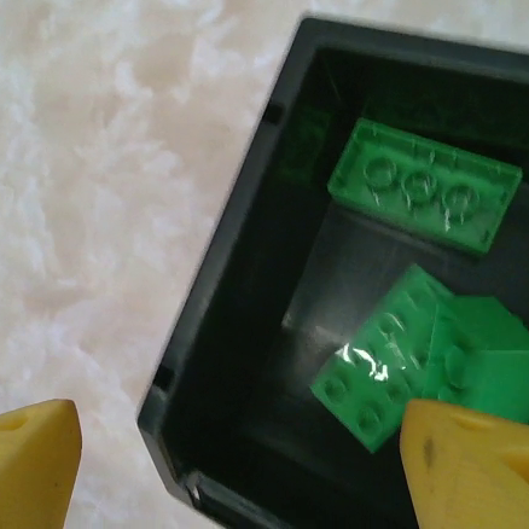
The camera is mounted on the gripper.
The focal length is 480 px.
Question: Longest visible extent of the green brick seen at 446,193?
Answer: 0.064 m.

